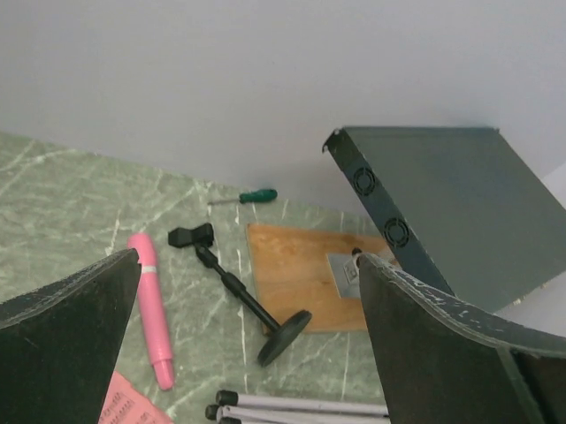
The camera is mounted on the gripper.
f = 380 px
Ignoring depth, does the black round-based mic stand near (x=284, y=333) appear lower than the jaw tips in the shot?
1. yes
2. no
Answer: 1
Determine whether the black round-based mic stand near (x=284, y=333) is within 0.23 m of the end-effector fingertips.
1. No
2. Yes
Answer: 1
